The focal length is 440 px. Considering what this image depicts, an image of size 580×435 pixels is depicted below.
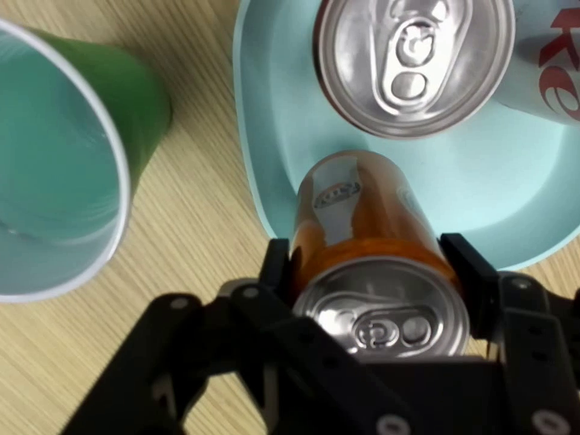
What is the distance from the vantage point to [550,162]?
0.818ft

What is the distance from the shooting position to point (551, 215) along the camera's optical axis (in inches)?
9.73

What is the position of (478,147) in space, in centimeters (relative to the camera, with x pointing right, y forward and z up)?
(10.4, 24.6, 3.9)

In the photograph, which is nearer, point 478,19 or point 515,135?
point 478,19

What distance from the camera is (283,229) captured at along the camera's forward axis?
0.796 feet

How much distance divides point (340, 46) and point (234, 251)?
0.173 meters

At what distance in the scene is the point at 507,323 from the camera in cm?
9.6

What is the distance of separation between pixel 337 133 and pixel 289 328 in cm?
16.6

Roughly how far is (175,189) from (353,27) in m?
0.163

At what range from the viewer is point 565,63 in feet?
0.492

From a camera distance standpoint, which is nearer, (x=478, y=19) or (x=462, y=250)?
(x=478, y=19)

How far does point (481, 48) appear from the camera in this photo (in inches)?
4.92

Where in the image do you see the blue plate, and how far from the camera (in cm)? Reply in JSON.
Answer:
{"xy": [520, 175], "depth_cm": 25.3}

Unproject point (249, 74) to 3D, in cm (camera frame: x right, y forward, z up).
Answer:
(-1.9, 21.1, 6.9)

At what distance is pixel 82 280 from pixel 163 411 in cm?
7.8

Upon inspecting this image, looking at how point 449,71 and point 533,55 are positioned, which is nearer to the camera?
point 449,71

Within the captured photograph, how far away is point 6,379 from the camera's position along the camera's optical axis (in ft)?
1.044

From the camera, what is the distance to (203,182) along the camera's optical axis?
0.257 metres
